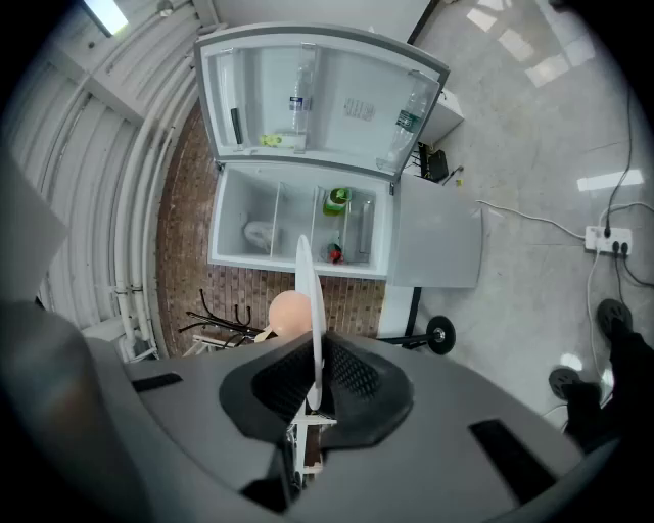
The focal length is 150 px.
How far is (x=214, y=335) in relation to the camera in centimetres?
112.5

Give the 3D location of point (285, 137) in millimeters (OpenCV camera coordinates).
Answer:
(-133, -397, 420)

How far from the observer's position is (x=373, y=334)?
133.0 centimetres

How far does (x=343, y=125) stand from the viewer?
16.96 inches

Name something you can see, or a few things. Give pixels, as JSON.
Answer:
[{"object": "plate", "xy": [308, 297]}, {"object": "egg", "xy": [289, 312]}]

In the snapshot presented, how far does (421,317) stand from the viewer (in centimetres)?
122.2

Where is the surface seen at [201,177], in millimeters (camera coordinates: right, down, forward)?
(-1125, -738, 1075)

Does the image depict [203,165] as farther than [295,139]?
Yes

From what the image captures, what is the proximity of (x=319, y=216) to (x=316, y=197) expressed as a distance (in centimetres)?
17.2

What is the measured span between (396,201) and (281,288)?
1018 mm

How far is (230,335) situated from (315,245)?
1.083 metres

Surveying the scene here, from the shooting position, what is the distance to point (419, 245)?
630 mm

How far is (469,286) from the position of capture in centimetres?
69.3

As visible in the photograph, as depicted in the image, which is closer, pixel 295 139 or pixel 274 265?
pixel 295 139

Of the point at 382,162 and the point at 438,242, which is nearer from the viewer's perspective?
the point at 382,162

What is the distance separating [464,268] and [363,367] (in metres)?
0.955

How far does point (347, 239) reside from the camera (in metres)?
0.791

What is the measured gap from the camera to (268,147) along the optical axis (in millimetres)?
471
